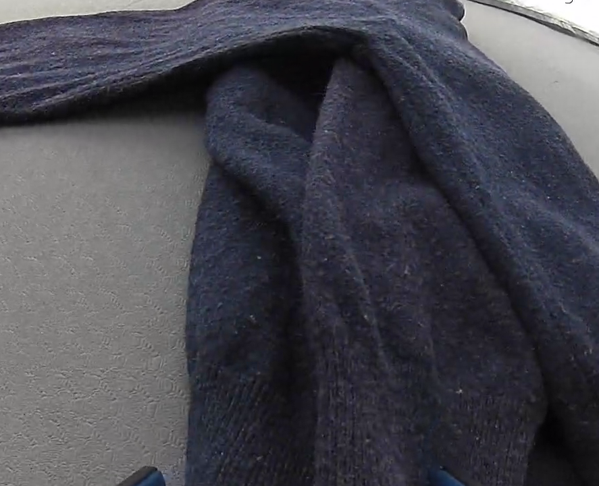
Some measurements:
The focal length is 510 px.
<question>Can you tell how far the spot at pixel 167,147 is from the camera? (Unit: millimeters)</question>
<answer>268 mm</answer>
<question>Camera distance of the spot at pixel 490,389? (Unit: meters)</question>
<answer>0.157 m</answer>
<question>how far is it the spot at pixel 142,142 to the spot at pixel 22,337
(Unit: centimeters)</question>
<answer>13.3 cm</answer>
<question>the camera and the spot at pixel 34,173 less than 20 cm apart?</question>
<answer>nope</answer>
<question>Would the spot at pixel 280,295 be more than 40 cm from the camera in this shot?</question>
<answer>nope</answer>
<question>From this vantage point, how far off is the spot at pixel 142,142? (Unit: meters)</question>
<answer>0.269 m</answer>
